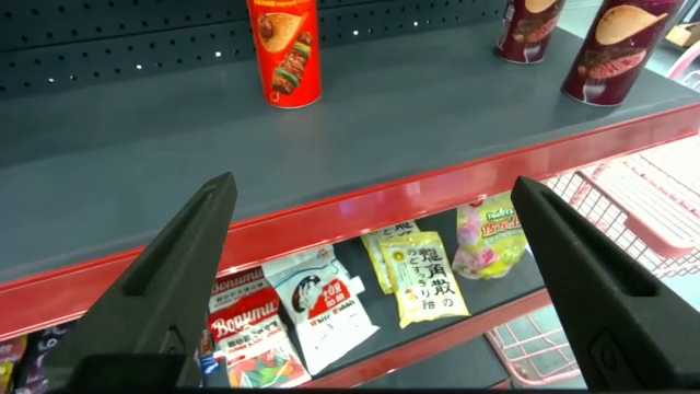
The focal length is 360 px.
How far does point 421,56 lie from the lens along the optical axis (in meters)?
0.507

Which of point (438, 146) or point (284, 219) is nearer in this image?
point (284, 219)

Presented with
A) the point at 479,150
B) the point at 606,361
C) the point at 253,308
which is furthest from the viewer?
the point at 253,308

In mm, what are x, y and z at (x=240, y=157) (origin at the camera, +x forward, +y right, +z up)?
(347, -105, 44)

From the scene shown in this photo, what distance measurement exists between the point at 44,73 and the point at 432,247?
0.673 metres

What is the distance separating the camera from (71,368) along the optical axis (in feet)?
0.201

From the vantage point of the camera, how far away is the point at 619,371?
0.075 metres

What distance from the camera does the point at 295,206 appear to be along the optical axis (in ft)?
0.982

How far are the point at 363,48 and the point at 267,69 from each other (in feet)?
0.659

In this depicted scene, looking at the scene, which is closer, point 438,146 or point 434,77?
point 438,146

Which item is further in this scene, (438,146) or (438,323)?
(438,323)

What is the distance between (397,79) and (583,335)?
0.415m

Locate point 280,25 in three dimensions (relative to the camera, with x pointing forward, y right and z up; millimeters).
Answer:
(343, -66, 170)

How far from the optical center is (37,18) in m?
0.399

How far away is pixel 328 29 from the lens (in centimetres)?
51.6

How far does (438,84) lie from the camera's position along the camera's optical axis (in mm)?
443

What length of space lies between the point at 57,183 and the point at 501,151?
1.359 feet

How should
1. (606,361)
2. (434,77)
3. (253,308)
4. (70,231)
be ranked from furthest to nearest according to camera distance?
1. (253,308)
2. (434,77)
3. (70,231)
4. (606,361)

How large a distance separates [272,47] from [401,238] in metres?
0.499

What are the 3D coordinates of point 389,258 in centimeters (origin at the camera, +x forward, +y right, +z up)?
(72.3, 8.1, -11.2)

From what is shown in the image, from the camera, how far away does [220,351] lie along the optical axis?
0.614 metres

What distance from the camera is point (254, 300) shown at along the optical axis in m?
0.643

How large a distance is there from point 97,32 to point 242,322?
0.465 meters
